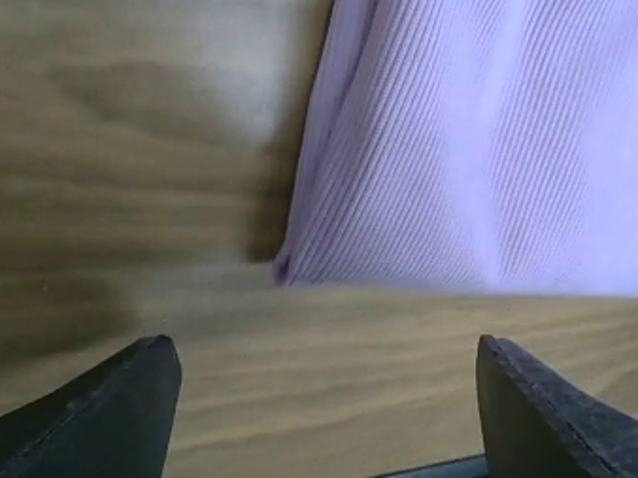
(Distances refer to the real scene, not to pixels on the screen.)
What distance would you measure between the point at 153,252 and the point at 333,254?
0.037 m

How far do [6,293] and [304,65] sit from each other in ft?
0.240

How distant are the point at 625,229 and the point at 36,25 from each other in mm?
149

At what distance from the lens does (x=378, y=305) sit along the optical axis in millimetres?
193

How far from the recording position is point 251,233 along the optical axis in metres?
0.163

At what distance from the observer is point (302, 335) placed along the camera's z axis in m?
0.185

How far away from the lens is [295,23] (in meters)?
0.147

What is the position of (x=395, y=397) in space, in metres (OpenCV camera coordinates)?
(0.022, 0.046, 0.213)

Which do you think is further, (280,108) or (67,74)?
(280,108)

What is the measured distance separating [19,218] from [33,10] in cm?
3.7

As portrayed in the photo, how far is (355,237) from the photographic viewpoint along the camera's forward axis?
0.515ft

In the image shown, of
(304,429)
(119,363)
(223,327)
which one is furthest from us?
(304,429)

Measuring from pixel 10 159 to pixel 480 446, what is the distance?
18.1 centimetres

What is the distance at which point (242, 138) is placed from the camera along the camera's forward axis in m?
0.152

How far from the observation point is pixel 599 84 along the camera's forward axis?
0.552ft

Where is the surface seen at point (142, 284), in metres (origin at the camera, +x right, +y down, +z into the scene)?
(-0.037, 0.010, 0.156)

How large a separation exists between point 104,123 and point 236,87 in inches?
1.03

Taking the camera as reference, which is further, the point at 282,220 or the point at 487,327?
the point at 487,327

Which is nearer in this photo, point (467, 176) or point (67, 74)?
point (67, 74)

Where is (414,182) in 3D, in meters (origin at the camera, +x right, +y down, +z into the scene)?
(0.020, -0.012, 0.155)

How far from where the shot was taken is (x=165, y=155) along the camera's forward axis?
0.477ft

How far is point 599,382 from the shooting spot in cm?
26.8

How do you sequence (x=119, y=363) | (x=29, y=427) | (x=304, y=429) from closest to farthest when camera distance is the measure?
(x=29, y=427), (x=119, y=363), (x=304, y=429)
